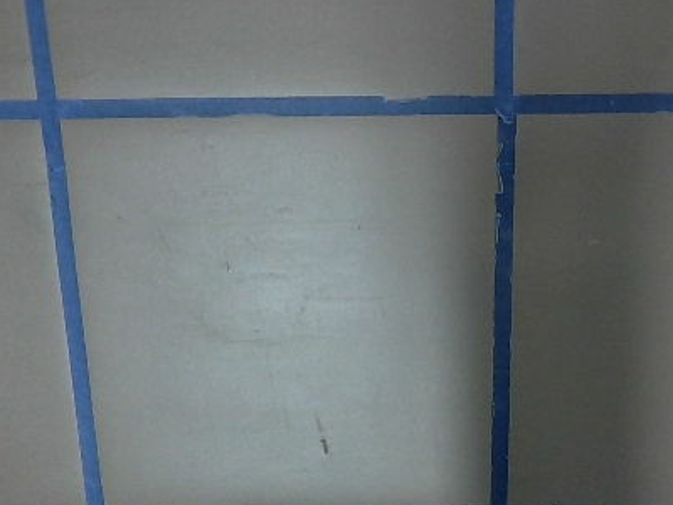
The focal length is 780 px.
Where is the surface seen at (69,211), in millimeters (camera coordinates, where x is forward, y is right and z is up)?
(444, -144, 22)

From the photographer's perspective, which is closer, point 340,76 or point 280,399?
point 340,76

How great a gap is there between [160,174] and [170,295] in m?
0.068

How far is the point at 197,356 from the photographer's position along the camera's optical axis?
0.455 meters

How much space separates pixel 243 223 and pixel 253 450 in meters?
0.136

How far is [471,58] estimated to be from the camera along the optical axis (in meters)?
0.401

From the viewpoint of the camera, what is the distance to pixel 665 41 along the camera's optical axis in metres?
0.388

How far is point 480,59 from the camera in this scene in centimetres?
40.1

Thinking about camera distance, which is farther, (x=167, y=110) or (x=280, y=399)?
(x=280, y=399)

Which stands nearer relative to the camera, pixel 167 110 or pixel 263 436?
pixel 167 110

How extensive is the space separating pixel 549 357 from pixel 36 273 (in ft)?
0.955

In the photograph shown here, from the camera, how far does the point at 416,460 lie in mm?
454

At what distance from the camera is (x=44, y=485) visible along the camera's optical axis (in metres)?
0.484

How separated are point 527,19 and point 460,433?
232 mm

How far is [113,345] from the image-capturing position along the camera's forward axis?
18.07 inches

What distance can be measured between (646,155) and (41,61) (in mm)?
322

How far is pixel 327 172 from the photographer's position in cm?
42.3

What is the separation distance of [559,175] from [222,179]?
0.181 m

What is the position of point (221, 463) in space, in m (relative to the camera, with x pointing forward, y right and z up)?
(0.468, -0.068, -0.125)

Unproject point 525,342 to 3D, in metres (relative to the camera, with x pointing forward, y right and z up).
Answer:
(0.431, 0.107, -0.051)

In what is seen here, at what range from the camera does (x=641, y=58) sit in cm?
39.1
